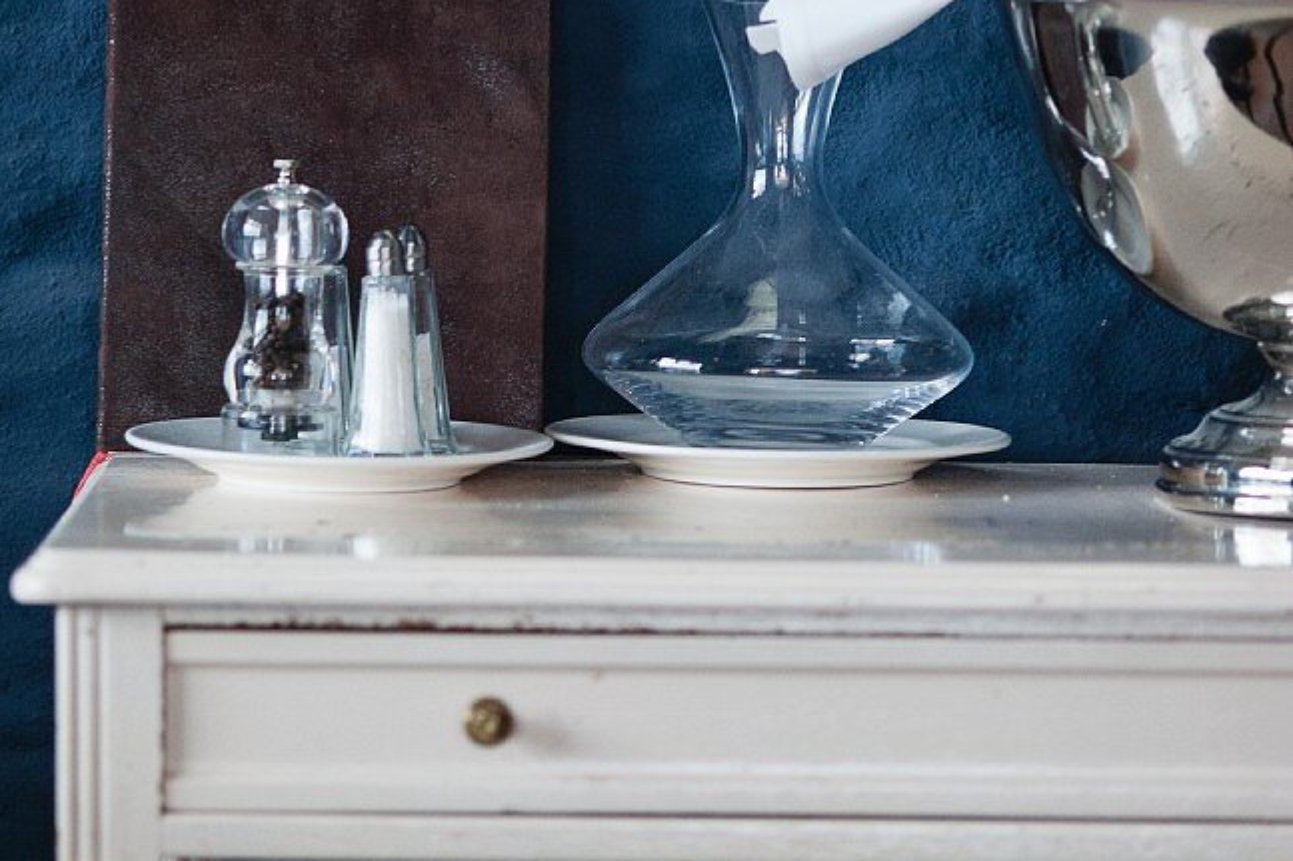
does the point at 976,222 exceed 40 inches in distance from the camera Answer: yep
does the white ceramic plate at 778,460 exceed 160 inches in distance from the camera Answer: nope
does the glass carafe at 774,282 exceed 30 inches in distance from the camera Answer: yep
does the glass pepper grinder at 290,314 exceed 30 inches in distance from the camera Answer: yep
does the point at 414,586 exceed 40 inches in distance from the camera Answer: yep
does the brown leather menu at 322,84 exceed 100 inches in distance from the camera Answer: nope
